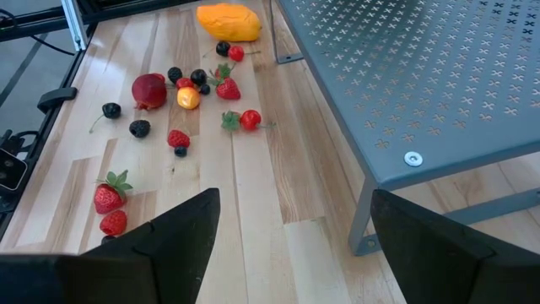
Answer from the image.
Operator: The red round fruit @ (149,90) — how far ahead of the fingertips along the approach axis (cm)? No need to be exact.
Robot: Roughly 29 centimeters ahead of the tips.
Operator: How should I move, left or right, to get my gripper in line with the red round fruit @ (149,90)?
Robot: Left, that's it.
